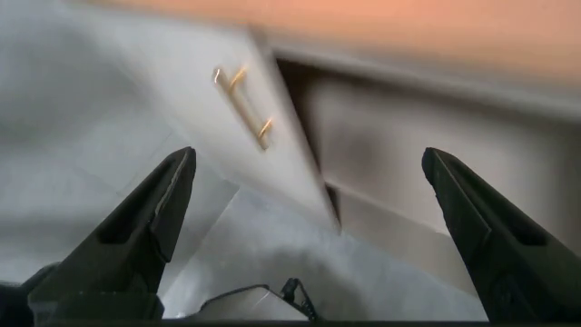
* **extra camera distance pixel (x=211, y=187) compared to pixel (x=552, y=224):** 54.9 centimetres.
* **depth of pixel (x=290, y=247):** 92.5 centimetres.
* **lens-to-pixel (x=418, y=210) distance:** 45.9 centimetres.
